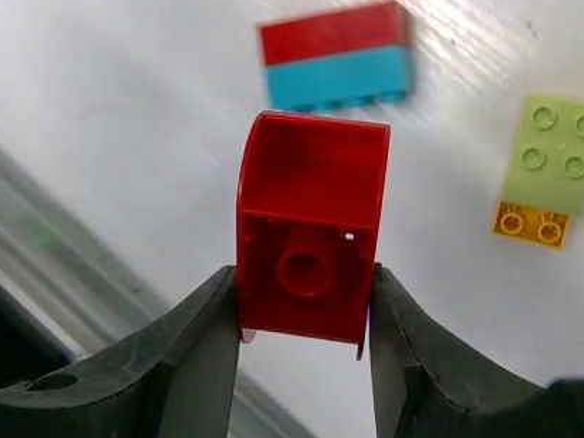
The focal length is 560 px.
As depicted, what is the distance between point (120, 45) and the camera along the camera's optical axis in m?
0.318

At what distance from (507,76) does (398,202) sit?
7.8 cm

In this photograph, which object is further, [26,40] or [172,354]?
[26,40]

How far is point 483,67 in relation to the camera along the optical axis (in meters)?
0.252

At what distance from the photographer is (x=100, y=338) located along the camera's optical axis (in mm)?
376

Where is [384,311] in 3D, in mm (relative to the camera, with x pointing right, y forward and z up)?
(18, 111, -18)

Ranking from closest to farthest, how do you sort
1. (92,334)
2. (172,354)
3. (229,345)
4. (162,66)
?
(172,354)
(229,345)
(162,66)
(92,334)

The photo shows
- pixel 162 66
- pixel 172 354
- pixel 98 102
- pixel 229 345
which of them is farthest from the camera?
pixel 98 102

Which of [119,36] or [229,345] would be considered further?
[119,36]

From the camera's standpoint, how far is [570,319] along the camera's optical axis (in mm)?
262

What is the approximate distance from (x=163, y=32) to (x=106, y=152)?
0.261 feet

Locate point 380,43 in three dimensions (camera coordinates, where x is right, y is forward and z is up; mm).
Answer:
(38, 237, 75)

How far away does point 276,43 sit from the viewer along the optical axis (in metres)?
0.253

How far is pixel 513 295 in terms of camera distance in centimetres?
26.9

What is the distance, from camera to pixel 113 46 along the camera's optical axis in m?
0.319

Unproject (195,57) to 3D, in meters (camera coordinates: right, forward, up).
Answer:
(-0.052, 0.303, 0.086)

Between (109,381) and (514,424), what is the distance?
0.179 ft

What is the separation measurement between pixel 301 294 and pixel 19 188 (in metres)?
0.301

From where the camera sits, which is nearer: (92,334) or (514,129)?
(514,129)

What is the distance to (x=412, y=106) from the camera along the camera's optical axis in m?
0.267

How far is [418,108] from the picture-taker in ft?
0.874

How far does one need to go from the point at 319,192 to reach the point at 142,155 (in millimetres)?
221

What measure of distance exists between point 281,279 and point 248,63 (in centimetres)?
18.9
